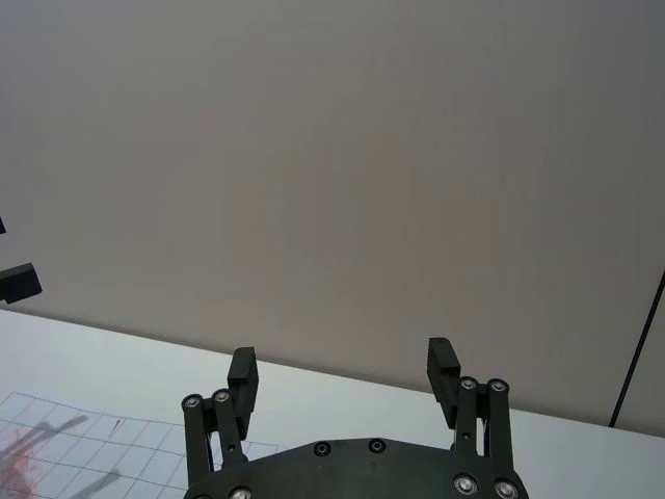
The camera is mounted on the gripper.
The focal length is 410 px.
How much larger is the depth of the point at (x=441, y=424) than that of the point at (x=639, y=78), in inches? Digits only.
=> 3.9
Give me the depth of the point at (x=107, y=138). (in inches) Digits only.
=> 15.9
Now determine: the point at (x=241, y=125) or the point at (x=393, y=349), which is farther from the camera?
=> point at (x=393, y=349)
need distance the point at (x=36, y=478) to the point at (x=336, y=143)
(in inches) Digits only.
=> 14.6
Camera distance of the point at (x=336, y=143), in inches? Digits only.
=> 14.1
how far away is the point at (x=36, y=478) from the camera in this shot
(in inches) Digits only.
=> 12.9
